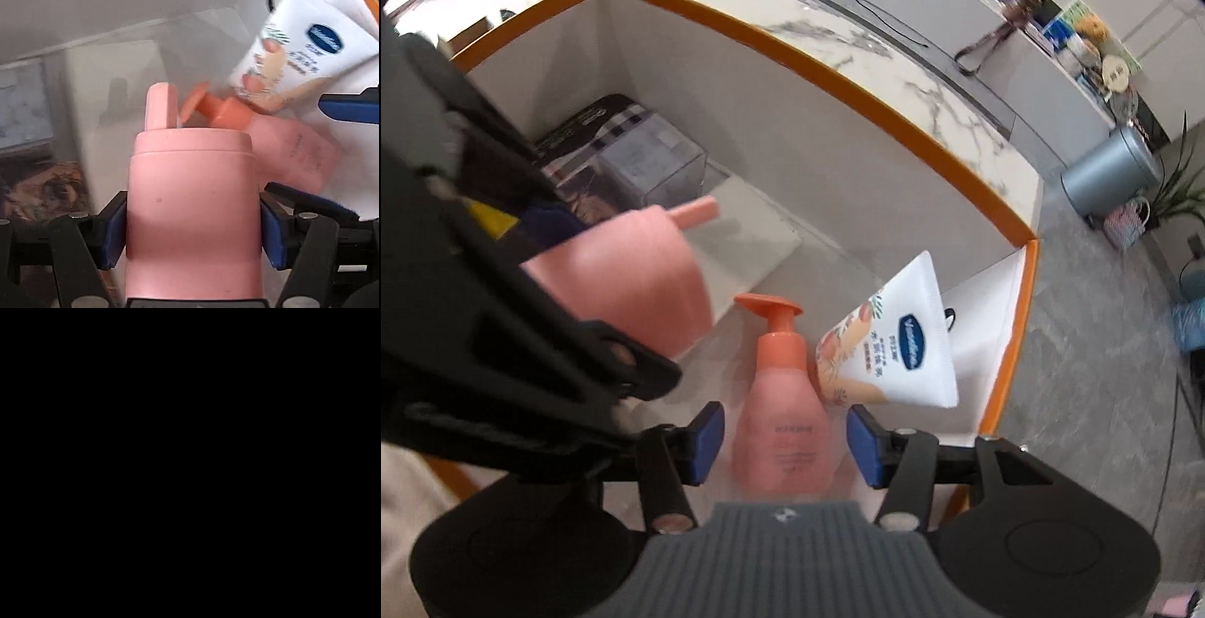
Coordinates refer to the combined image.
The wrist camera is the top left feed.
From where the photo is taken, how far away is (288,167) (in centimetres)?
20.6

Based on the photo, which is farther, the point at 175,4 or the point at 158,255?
the point at 175,4

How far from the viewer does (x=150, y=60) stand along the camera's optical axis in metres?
0.208

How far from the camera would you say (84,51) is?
0.194 m

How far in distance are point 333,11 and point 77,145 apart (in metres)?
0.148

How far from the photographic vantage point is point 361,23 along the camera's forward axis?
0.182 meters

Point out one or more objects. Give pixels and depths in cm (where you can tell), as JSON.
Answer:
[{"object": "pink bottle", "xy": [189, 207], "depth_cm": 11.6}, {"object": "clear case", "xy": [9, 107]}]

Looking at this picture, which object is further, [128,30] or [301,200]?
[128,30]

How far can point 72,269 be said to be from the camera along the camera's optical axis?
0.076 metres

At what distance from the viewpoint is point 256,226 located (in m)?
0.121

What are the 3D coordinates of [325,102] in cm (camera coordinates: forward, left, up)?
(18.7, -7.5, 2.7)

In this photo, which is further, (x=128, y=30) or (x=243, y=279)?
(x=128, y=30)

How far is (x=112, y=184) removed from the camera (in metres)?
0.183

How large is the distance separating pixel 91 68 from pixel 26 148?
61mm

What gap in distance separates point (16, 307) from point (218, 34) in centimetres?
24.3

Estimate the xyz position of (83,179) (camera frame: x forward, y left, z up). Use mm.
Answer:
(184, 56, -14)

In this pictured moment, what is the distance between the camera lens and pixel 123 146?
0.190 metres

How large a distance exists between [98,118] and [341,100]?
13.0 centimetres
